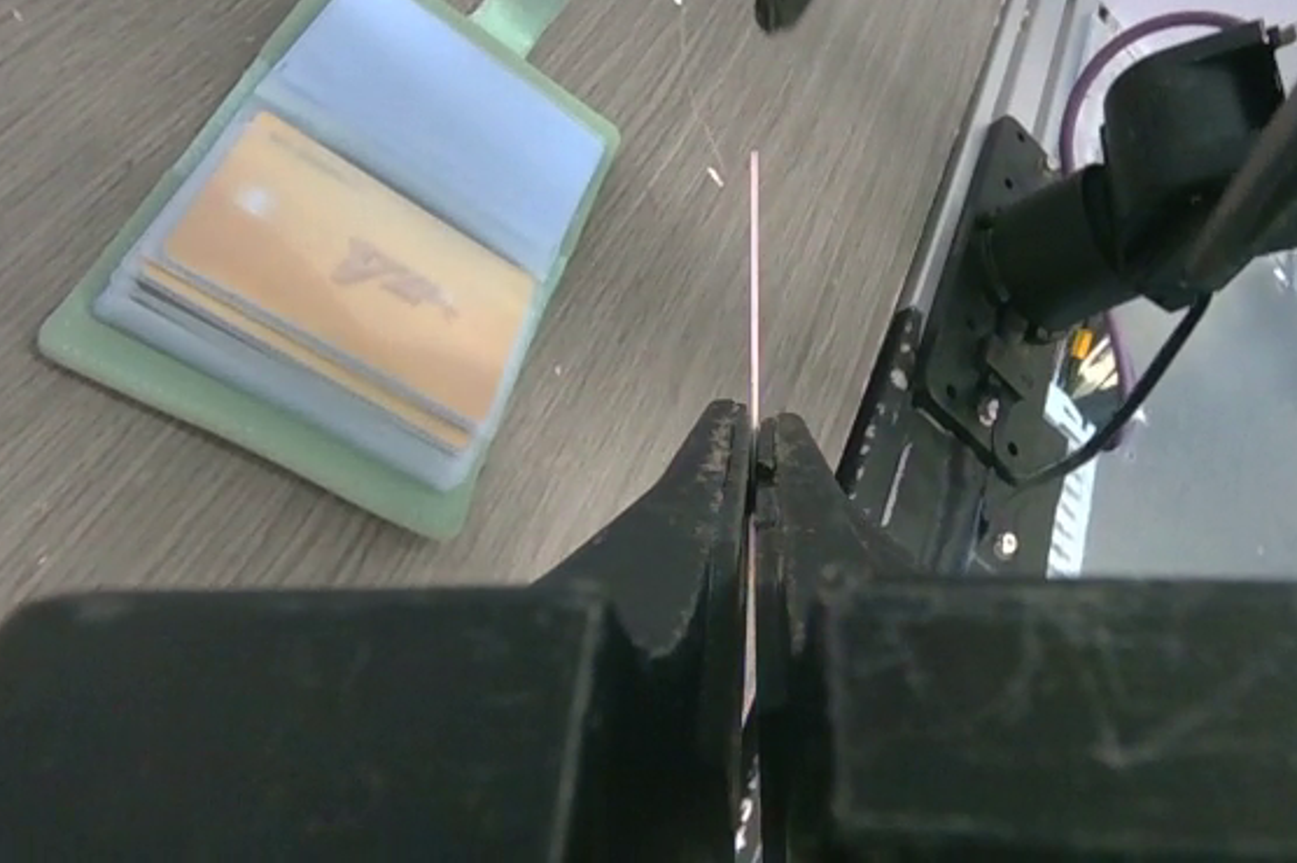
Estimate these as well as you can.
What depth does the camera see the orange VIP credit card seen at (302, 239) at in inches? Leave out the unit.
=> 9.8
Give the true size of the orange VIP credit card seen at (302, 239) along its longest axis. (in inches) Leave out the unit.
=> 3.4
